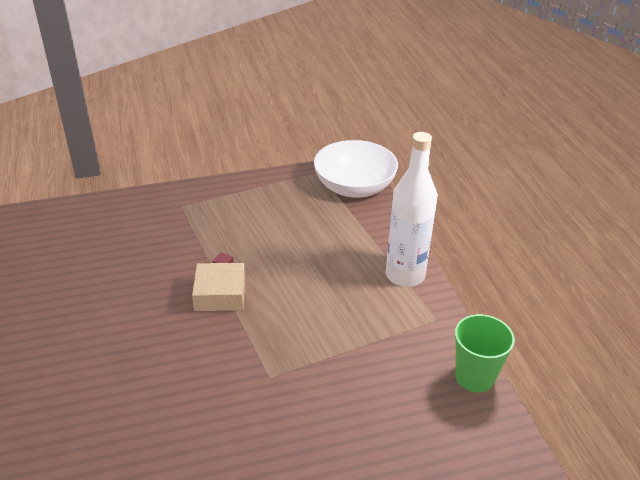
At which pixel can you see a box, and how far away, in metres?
(219, 287), 1.278 metres

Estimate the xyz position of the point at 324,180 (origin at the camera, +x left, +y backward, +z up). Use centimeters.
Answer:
(-0.9, -151.6, 12.5)

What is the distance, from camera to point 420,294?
133.2 centimetres

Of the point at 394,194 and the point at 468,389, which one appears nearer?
the point at 468,389

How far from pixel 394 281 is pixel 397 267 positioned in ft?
0.121

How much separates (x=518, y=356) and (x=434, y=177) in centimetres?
98.2

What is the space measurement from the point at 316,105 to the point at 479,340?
2.422m

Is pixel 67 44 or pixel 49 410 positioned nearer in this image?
pixel 49 410

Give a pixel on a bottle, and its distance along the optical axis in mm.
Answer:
(412,218), 1244 mm

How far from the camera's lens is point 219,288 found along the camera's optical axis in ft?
4.187

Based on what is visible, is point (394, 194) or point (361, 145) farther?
point (361, 145)

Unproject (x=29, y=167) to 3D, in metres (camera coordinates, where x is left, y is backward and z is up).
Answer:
(1.208, -3.007, 0.302)

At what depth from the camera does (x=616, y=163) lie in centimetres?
310.3

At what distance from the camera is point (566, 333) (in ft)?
7.647

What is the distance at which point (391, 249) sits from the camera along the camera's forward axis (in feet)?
4.315

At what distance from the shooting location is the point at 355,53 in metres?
3.888

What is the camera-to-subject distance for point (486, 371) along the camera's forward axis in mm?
1114

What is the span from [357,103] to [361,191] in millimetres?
2049

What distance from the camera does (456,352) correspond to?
113.7cm
